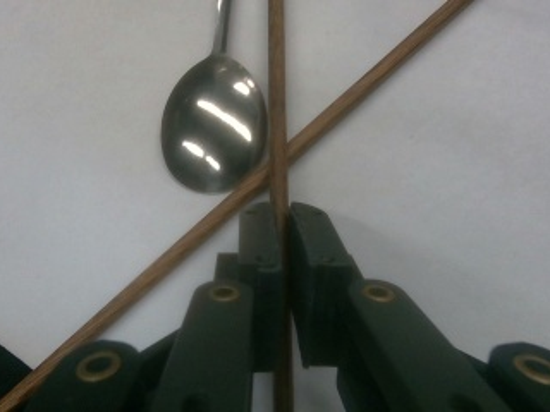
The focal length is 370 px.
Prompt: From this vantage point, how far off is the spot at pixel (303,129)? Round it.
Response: About 13 cm.

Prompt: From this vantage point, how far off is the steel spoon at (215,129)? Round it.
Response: About 13 cm.

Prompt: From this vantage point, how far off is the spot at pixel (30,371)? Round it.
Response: About 10 cm.

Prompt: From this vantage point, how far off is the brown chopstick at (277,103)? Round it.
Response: About 13 cm.

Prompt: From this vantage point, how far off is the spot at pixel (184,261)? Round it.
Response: About 12 cm.

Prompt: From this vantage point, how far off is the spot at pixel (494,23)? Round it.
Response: About 15 cm.

